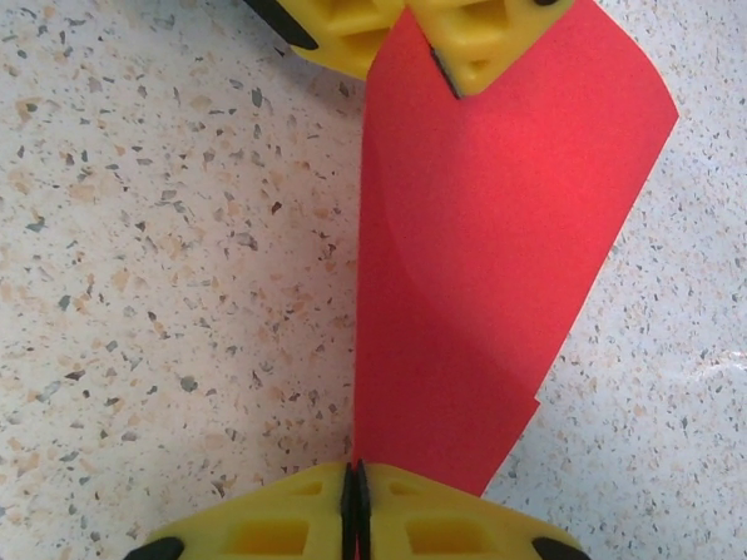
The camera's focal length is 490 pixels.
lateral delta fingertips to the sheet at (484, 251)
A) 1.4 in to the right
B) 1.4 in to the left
A
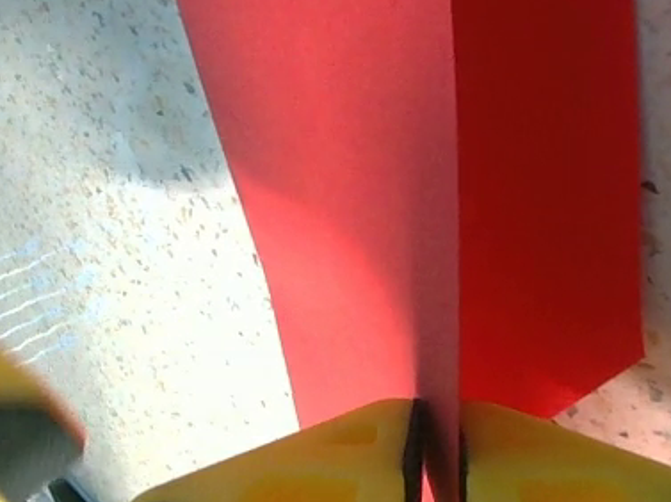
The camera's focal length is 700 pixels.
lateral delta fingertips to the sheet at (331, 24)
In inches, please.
0.5 in to the left.
